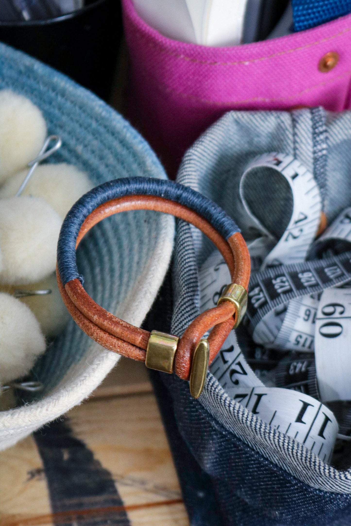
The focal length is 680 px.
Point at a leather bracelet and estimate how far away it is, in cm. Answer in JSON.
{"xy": [125, 333], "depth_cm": 23.4}
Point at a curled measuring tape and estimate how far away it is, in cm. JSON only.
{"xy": [254, 389], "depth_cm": 27.6}
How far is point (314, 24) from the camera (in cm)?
32.5
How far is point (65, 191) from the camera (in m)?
0.31
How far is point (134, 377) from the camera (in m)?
0.35
